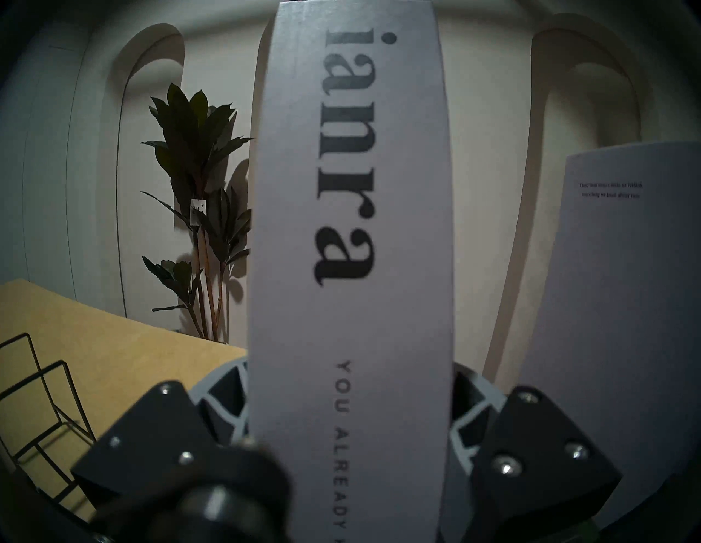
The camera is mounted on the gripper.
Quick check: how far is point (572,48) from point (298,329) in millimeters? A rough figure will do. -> 1974 millimeters
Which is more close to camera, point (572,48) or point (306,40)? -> point (306,40)
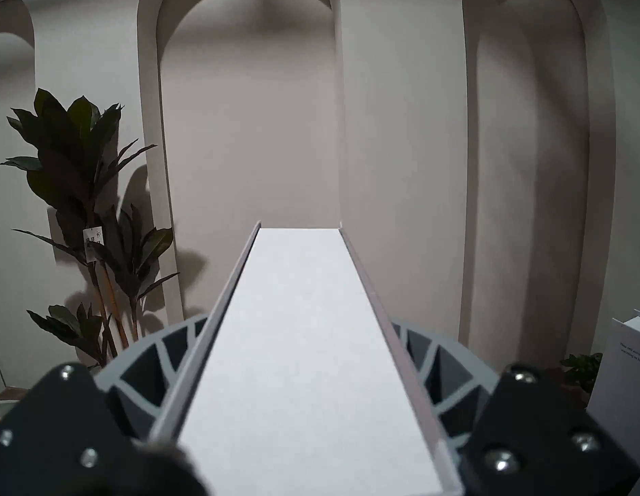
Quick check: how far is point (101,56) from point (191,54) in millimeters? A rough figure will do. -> 377 millimeters
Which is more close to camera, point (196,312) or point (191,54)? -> point (191,54)
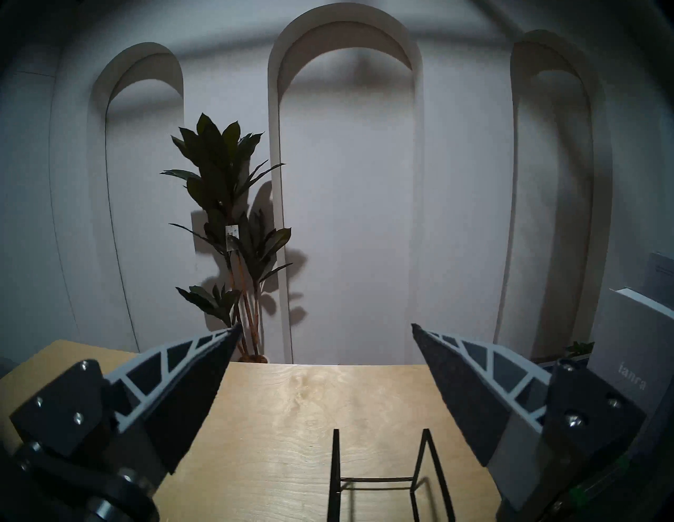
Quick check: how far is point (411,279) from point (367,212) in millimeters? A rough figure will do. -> 492 millimeters
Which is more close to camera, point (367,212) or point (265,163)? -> point (265,163)
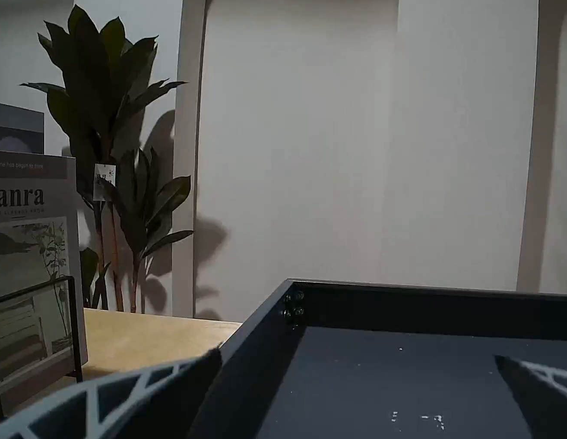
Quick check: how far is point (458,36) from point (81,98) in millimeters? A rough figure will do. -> 1269 millimeters
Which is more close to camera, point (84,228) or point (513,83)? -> point (513,83)
